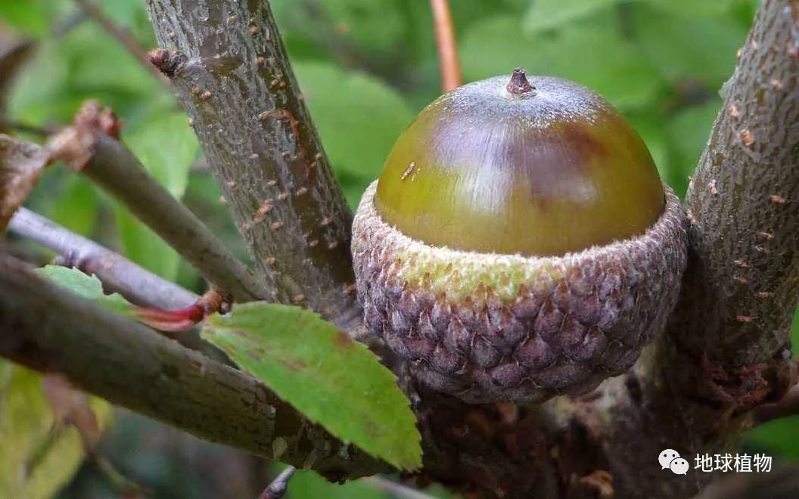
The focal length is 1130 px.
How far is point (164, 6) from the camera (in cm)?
7.7
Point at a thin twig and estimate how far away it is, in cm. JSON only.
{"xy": [150, 199], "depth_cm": 6.2}
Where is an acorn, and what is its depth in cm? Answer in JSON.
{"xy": [519, 242], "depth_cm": 7.1}
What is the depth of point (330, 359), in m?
0.06
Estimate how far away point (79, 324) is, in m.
0.05
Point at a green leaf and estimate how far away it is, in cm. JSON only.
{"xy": [321, 376], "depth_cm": 6.0}
